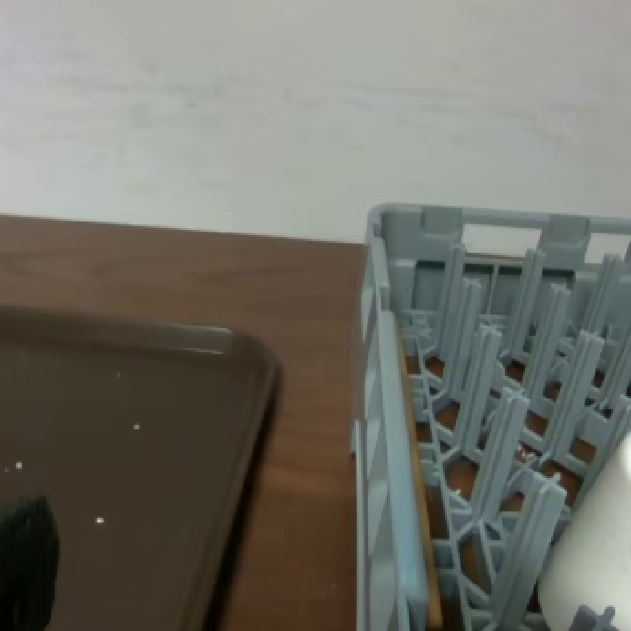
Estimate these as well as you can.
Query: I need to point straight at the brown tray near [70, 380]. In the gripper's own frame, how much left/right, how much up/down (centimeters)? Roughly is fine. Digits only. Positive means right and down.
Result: [-18, 12]
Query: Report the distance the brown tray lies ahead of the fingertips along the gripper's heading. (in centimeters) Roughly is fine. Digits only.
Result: 27
